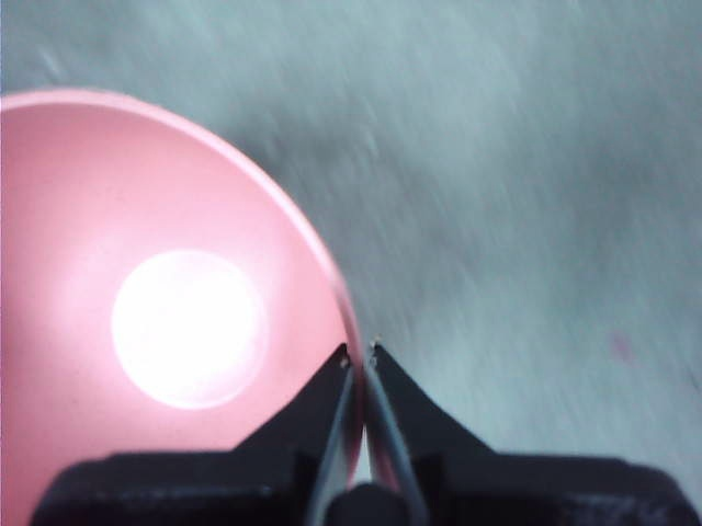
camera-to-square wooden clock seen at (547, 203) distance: Not in the image.
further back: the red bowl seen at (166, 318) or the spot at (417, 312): The spot at (417, 312).
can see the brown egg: 0.
